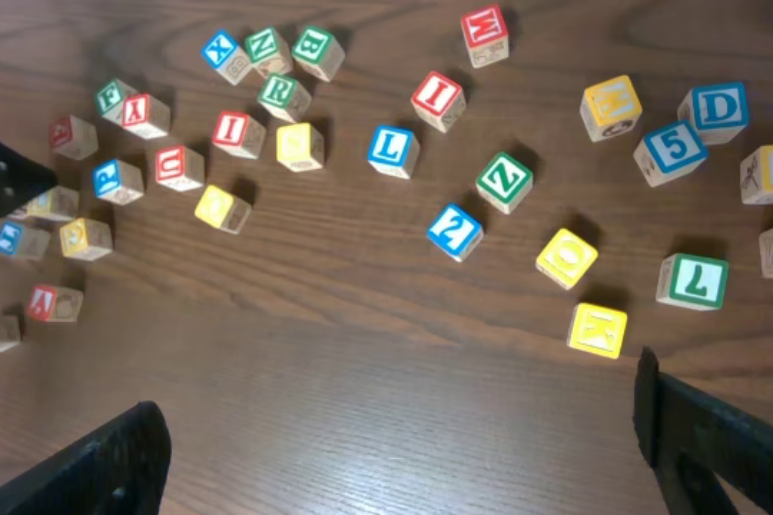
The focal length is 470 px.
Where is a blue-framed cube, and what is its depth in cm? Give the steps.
Pixel: (455, 231)
Opposite edges: (437, 218), (473, 246)
Size in pixels = √((473 − 437)² + (246 − 218)²) = 46 px
True size ≈ 3.3 cm
Distance = focal length × true size ÷ size in pixels = 470 × 3.3 ÷ 46 = 33.7 cm
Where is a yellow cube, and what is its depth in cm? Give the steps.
Pixel: (567, 256)
Opposite edges: (552, 277), (579, 239)
Size in pixels = √((579 − 552)² + (277 − 239)²) = 47 px
True size ≈ 3.2 cm
Distance = focal length × true size ÷ size in pixels = 470 × 3.2 ÷ 47 = 32.0 cm
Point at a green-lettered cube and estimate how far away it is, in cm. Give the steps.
Pixel: (694, 273)
Opposite edges: (687, 308), (696, 256)
Size in pixels = √((696 − 687)² + (308 − 256)²) = 53 px
True size ≈ 3.3 cm
Distance = focal length × true size ÷ size in pixels = 470 × 3.3 ÷ 53 = 29.3 cm
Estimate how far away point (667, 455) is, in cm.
8.5
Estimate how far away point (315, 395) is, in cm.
37.8
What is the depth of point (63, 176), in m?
0.49
